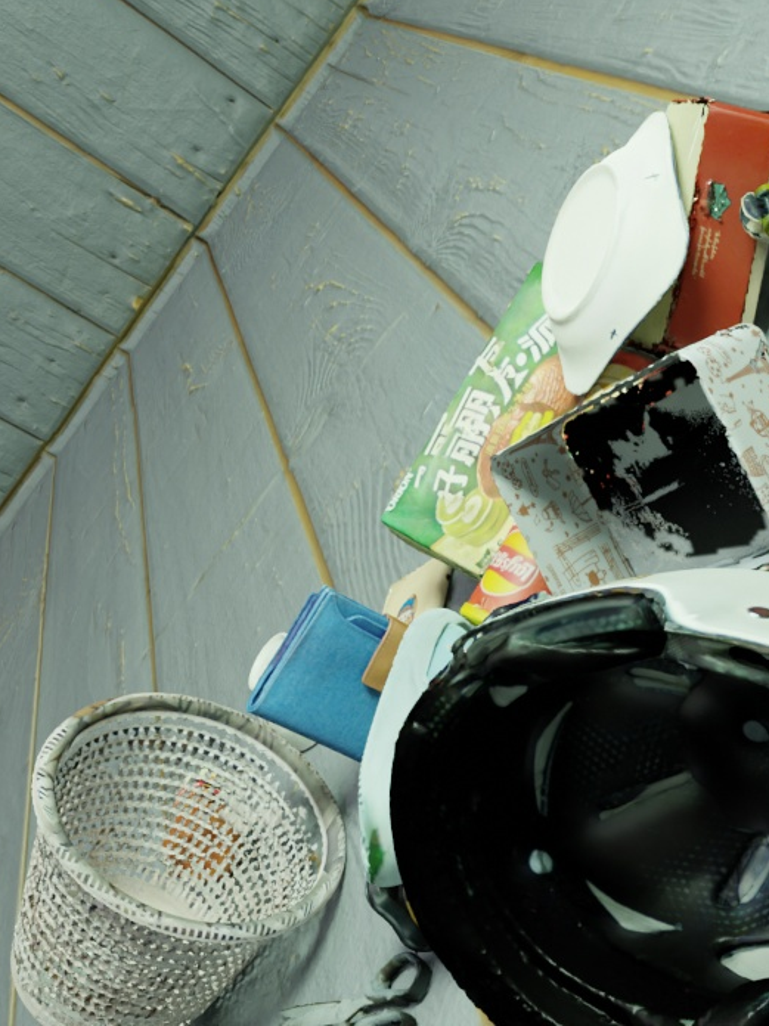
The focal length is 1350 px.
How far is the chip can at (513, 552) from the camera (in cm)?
92.4
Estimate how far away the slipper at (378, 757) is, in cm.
86.2
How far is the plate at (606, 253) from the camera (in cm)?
92.1
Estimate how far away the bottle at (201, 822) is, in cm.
116.6
